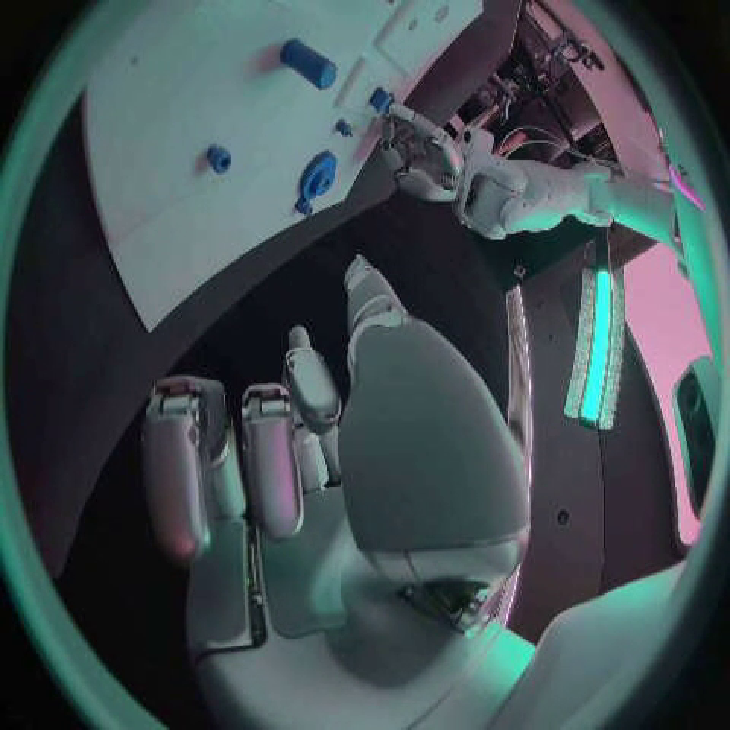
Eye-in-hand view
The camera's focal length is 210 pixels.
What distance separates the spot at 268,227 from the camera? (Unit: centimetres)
I'd estimate 23.4 centimetres.

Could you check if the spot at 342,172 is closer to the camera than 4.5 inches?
No.

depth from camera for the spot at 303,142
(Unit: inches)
The spot at 303,142 sits about 6.4 inches away.

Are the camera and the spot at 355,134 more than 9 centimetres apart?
Yes.

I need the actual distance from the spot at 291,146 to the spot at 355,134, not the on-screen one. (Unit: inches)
It's about 4.8 inches.

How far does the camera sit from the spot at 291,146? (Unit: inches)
It's roughly 6.0 inches from the lens.

